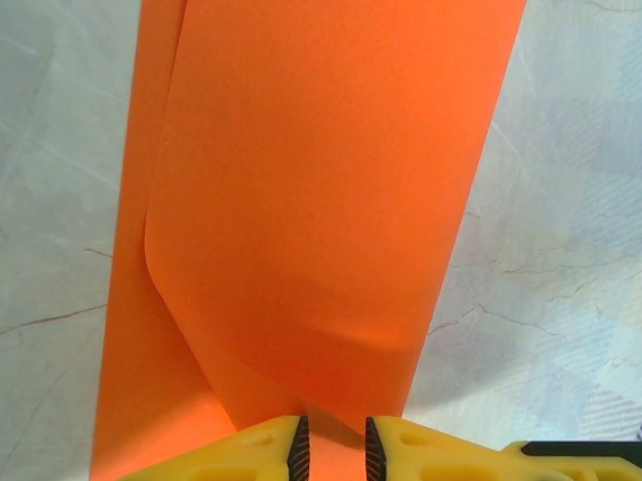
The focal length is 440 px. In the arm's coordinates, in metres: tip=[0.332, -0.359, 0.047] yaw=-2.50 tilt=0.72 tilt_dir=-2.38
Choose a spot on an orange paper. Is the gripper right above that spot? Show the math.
Orange paper: pixel (306, 135)
Spot straight below the gripper: (272, 386)
Error right in the picture ≈ 0.012 m
Error up in the picture ≈ 0.060 m
Picture right, in the arm's axes = (cos(yaw), sin(yaw)) = (cos(-2.50), sin(-2.50)) = (-0.801, -0.598)
Picture up, in the arm's axes = (-sin(yaw), cos(yaw)) = (0.598, -0.801)
Move = error right × picture right + error up × picture up = 0.012 × (-0.801, -0.598) + 0.060 × (0.598, -0.801) = (0.026, -0.055) m
Target = tip + move = (0.332, -0.359) + (0.026, -0.055) = (0.358, -0.414) m
Length of the move = √(0.026² + (-0.055)²) = 0.061 m
Lined up (within 0.02 m)? 0.061 ≥ 0.02, so no
